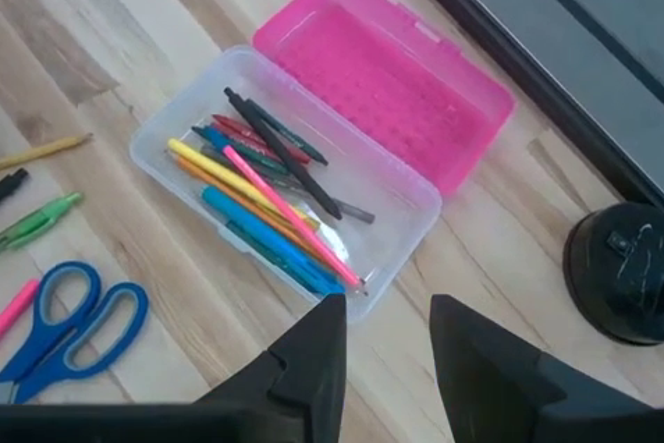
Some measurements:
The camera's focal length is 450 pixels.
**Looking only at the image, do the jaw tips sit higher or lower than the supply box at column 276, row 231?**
lower

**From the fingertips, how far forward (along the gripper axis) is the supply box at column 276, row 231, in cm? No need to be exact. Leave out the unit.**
24

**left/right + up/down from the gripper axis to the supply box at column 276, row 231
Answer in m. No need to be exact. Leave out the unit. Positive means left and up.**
[0.07, -0.07]

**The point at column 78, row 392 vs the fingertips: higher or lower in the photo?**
lower

